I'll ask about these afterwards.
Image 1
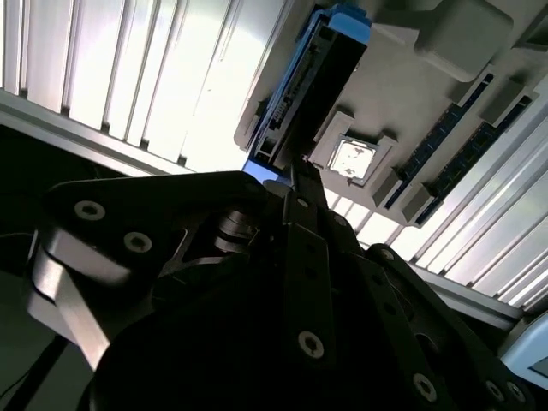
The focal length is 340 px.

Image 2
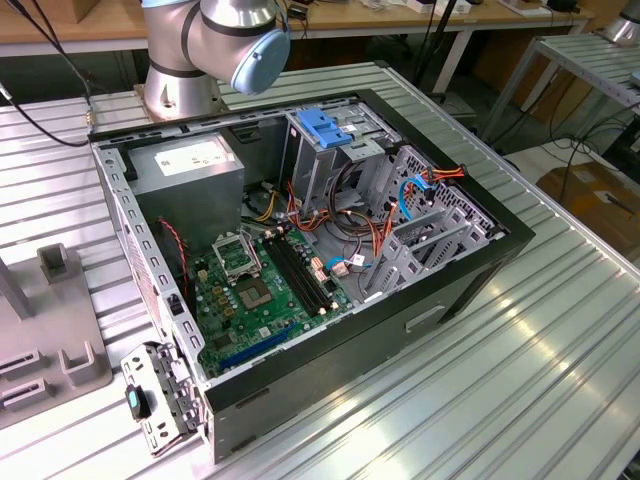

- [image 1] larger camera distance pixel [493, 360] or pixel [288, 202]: pixel [288, 202]
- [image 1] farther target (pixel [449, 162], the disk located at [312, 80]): pixel [449, 162]
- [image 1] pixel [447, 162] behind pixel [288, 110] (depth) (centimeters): 16.4
